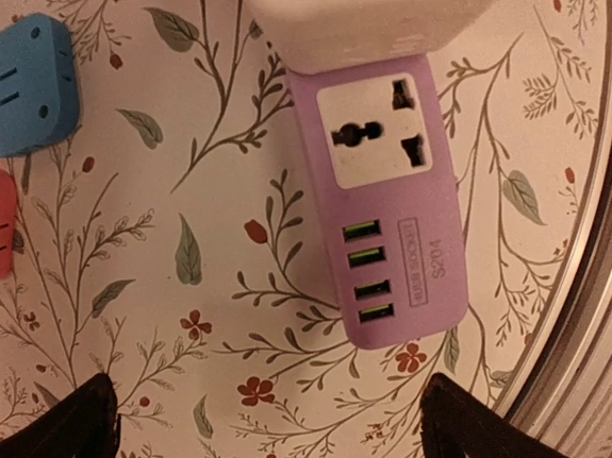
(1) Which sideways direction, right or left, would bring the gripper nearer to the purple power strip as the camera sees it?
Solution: Right.
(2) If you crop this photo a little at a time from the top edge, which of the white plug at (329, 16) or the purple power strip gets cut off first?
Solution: The white plug.
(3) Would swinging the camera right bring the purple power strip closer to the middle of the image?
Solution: Yes.
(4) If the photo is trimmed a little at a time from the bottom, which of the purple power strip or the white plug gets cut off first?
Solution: The purple power strip.
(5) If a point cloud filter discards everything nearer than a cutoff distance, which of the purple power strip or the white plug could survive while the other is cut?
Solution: The purple power strip.
